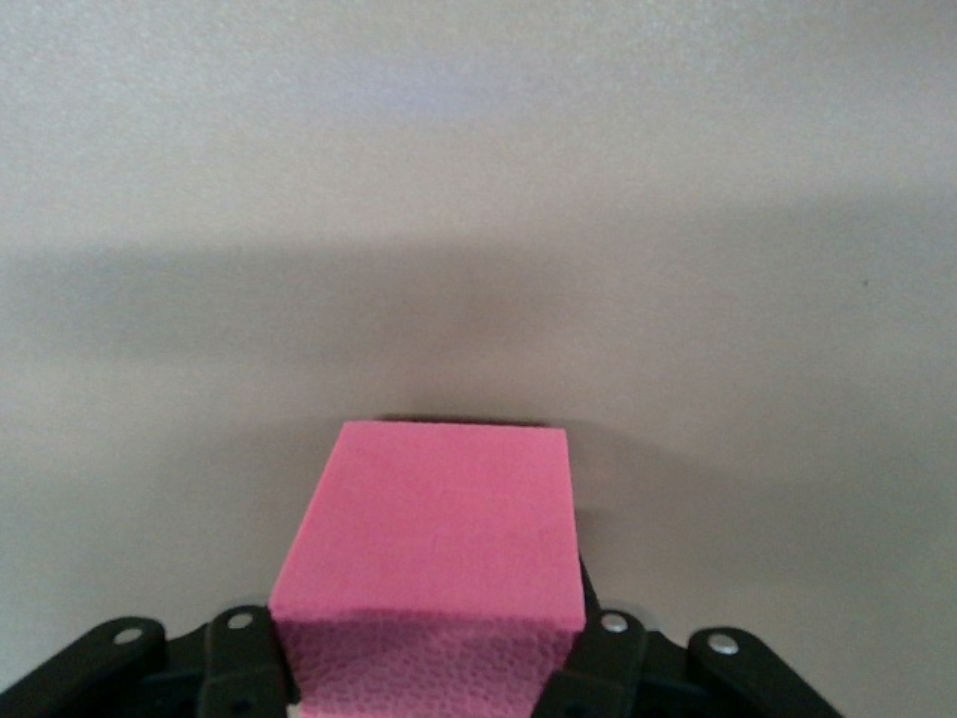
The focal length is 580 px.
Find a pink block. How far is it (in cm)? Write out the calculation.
Location: (426, 599)
Edge pixels: (283, 569), (579, 569)
Apparent size = 579 - 283 = 296 px
Physical size ≈ 5.8 cm
Distance from the camera = focal length × physical size / apparent size = 580 × 5.8 / 296 = 11.4 cm
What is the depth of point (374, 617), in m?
0.106
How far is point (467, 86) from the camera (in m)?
0.131
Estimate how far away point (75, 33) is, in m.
0.131
